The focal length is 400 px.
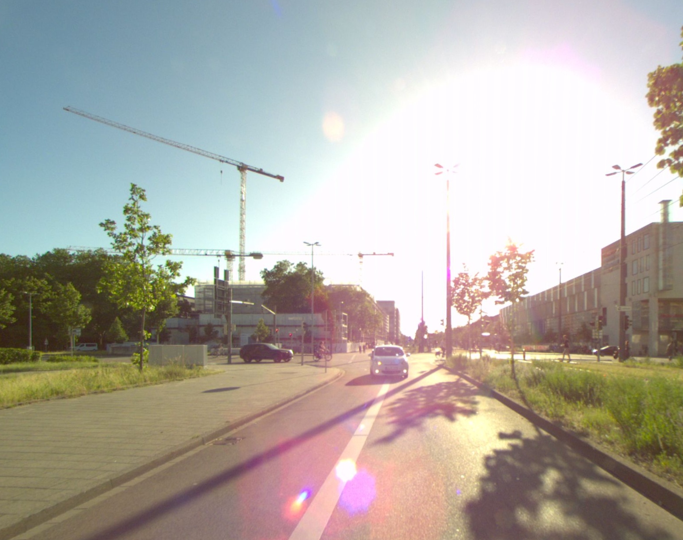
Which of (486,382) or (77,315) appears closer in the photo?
(486,382)

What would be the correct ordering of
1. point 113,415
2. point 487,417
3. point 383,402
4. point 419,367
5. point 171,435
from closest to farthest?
point 171,435, point 487,417, point 113,415, point 383,402, point 419,367

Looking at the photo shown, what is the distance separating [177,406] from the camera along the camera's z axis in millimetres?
10319

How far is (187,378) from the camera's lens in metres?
16.7

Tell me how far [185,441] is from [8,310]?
3883 cm

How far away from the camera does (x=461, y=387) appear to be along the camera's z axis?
1368cm

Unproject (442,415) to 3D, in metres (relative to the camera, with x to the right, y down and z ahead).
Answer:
(2.36, 3.33, 8.59)

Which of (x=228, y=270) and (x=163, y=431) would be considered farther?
(x=228, y=270)

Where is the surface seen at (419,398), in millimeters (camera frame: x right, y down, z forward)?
(2340, 3765, 11224)

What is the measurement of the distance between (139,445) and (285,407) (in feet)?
14.3

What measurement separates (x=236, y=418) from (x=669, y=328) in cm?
7463

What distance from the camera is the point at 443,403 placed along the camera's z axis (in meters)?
10.4

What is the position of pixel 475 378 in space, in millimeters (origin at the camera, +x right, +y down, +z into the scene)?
(5096, 4030, 14076)

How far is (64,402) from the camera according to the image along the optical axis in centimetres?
1085

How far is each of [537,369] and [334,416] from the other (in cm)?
888

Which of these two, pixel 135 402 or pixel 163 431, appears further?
pixel 135 402

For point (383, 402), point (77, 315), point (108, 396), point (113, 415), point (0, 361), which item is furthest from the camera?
point (77, 315)

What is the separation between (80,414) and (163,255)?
9.93 meters

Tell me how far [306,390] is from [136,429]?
6.66 metres

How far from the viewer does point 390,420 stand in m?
8.26

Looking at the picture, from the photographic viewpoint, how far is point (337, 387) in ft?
50.4

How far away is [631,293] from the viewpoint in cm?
6287

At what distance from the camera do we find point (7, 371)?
24340 millimetres
